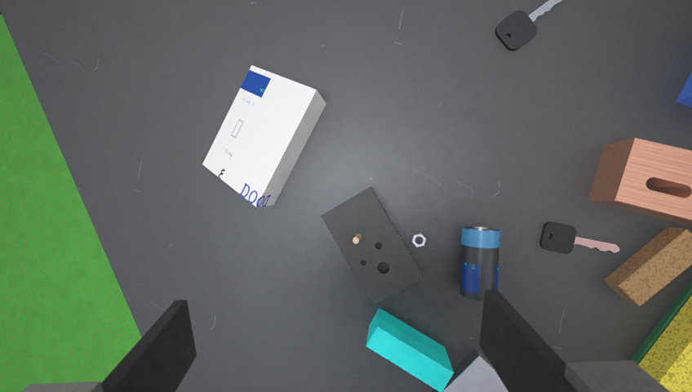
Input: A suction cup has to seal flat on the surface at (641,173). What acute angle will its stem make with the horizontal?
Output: Around 90°
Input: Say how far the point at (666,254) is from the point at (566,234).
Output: Around 5.7 centimetres
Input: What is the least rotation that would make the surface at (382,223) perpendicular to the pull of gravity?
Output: Around 0°
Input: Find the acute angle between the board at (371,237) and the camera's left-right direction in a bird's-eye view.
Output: Around 60°
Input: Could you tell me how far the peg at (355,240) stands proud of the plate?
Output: Around 2.0 centimetres
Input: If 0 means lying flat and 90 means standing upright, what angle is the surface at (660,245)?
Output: Around 89°
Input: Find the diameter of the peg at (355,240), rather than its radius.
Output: Around 0.5 centimetres
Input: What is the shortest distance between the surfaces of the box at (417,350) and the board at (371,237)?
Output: Around 0.7 centimetres
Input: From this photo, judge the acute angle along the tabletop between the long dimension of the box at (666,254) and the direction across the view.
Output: Around 44°
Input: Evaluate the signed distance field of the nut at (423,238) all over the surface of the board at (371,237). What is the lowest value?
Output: Around 0.6 centimetres
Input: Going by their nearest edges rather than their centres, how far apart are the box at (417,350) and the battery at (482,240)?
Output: Around 4.5 centimetres
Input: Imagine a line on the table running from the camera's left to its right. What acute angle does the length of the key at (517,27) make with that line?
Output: Around 36°
